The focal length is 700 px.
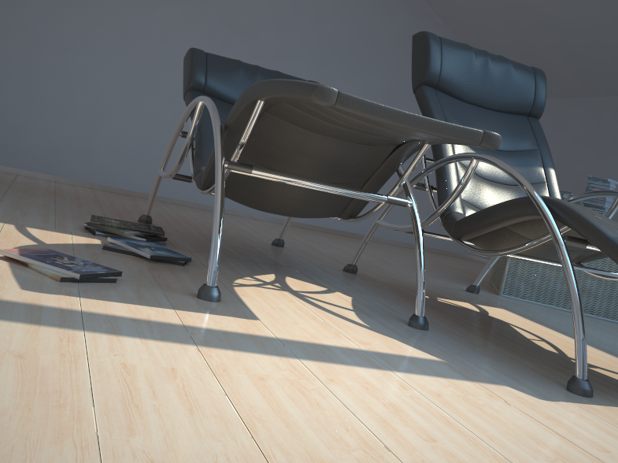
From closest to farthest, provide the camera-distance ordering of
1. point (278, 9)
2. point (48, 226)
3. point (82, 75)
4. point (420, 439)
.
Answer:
1. point (420, 439)
2. point (48, 226)
3. point (82, 75)
4. point (278, 9)

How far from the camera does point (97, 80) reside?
16.6 ft

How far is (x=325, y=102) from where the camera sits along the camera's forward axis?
1869 mm

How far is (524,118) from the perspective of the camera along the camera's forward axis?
3.49m

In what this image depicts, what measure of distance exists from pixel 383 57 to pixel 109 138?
230 centimetres

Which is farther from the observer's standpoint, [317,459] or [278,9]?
[278,9]

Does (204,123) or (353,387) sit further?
(204,123)

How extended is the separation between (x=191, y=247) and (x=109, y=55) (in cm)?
243

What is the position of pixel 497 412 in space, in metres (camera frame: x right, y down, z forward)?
(0.44, 0.42, 1.62)

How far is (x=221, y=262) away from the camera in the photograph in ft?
9.83

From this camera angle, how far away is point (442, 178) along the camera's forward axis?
9.81 feet

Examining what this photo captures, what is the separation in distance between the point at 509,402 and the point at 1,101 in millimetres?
4305

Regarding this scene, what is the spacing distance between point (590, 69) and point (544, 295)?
2.00 meters

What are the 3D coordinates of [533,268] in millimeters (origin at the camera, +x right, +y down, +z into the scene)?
(1284, 214, 3943)

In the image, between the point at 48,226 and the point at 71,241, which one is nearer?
the point at 71,241

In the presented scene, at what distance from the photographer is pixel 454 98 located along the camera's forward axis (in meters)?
3.35

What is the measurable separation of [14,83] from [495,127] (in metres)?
3.36

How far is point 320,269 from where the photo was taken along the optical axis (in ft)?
11.3

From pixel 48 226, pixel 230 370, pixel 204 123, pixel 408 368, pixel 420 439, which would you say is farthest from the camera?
pixel 204 123

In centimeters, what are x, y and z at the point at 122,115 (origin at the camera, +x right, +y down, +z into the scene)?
(-136, -85, 516)

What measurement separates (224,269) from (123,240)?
416 millimetres

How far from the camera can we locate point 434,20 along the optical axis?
5.87 metres

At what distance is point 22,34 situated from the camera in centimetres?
486
